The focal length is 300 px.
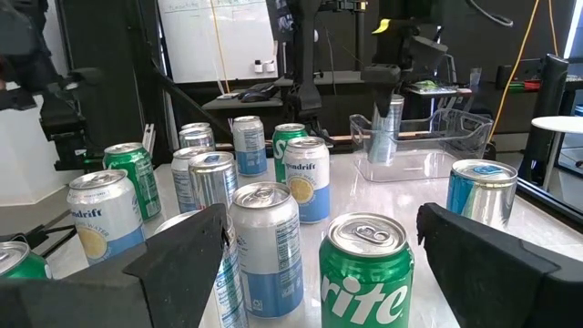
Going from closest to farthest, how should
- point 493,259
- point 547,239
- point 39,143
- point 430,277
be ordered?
point 493,259 < point 430,277 < point 547,239 < point 39,143

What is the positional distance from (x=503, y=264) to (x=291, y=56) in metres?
0.684

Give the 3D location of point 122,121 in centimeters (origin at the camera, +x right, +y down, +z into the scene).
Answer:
(-173.6, -43.2, 291.1)

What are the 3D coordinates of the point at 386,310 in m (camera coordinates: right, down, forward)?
(0.057, 0.093, 0.189)

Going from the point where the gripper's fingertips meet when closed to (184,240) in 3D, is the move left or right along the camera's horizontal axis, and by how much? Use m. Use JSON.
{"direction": "left", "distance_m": 0.039}

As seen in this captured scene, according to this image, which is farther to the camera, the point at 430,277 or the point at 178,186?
the point at 178,186

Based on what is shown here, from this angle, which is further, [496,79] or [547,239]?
[496,79]

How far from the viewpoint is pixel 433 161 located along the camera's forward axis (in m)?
0.572

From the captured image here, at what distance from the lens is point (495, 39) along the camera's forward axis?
3070 mm

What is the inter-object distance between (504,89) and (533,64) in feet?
0.857

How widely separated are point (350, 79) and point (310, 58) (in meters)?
0.664

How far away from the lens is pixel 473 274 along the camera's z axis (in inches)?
3.03

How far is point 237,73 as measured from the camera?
2.914 metres

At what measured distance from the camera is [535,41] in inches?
121.68

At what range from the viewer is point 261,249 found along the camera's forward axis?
252 mm

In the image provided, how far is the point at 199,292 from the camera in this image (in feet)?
0.278

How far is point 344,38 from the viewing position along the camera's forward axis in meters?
2.210

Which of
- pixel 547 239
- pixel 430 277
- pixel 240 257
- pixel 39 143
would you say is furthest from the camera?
pixel 39 143

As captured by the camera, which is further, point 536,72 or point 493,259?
point 536,72

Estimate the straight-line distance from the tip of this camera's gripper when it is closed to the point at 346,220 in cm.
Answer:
11.3

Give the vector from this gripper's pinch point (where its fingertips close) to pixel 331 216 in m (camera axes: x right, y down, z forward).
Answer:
(0.041, 0.061, 0.356)

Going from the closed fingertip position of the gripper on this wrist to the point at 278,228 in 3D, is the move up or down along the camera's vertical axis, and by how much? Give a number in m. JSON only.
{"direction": "down", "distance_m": 0.034}

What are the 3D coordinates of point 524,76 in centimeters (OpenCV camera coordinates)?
(177.3, -69.3, 230.2)

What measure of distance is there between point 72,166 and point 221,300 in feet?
2.522

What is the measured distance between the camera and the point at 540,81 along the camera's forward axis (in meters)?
2.213

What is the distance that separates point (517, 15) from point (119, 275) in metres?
4.007

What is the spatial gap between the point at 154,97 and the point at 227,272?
0.618 metres
